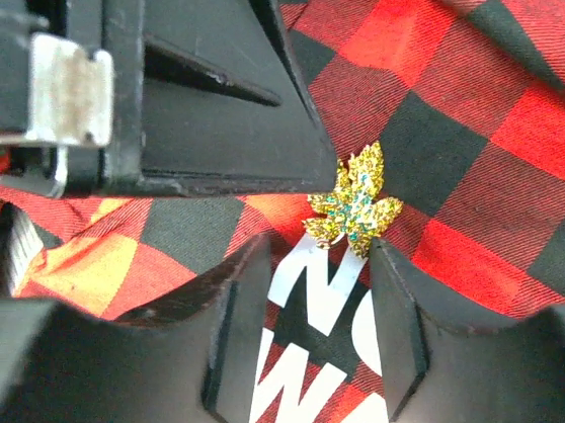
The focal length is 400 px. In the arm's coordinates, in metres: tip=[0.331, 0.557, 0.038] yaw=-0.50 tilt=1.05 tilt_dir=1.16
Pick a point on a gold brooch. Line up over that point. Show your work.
Gold brooch: at (354, 216)
Going straight down, the gripper lands at: (321, 248)
Error right in the picture ≈ 0.013 m
Error up in the picture ≈ 0.013 m
Picture right, in the arm's axes = (cos(yaw), sin(yaw)) = (cos(-0.50), sin(-0.50)) = (0.878, -0.479)
Picture up, in the arm's axes = (-sin(yaw), cos(yaw)) = (0.479, 0.878)
Move = error right × picture right + error up × picture up = 0.013 × (0.878, -0.479) + 0.013 × (0.479, 0.878) = (0.018, 0.005) m
Target = tip + move = (0.331, 0.557) + (0.018, 0.005) = (0.349, 0.562) m
Length of the move = √(0.018² + 0.005²) = 0.019 m
Already lined up (within 0.02 m)? 0.019 < 0.02, so yes
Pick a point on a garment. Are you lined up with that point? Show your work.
Garment: at (493, 73)
Going straight down, the gripper lands at: (321, 248)
Error right in the picture ≈ 0.068 m
Error up in the picture ≈ 0.066 m
Picture right, in the arm's axes = (cos(yaw), sin(yaw)) = (cos(-0.50), sin(-0.50)) = (0.878, -0.479)
Picture up, in the arm's axes = (-sin(yaw), cos(yaw)) = (0.479, 0.878)
Move = error right × picture right + error up × picture up = 0.068 × (0.878, -0.479) + 0.066 × (0.479, 0.878) = (0.091, 0.025) m
Target = tip + move = (0.331, 0.557) + (0.091, 0.025) = (0.422, 0.582) m
Length of the move = √(0.091² + 0.025²) = 0.094 m
Lined up (within 0.02 m)? 0.094 ≥ 0.02, so no
